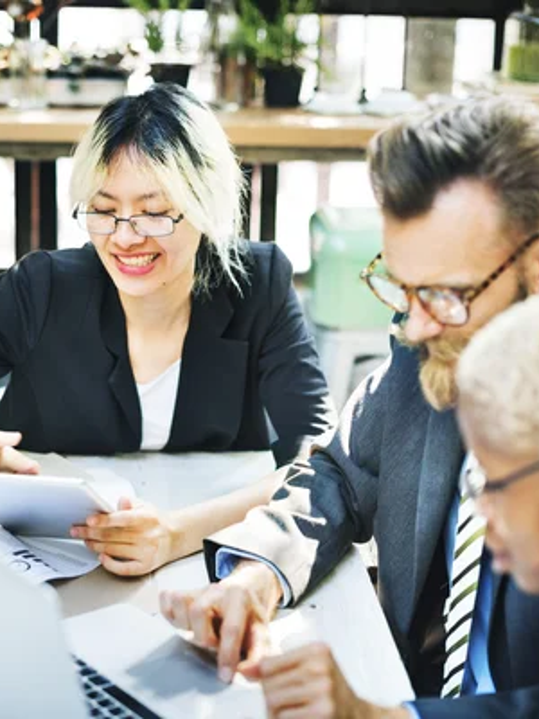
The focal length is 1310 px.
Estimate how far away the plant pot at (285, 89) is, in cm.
357.8
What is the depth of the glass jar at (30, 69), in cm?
348.6
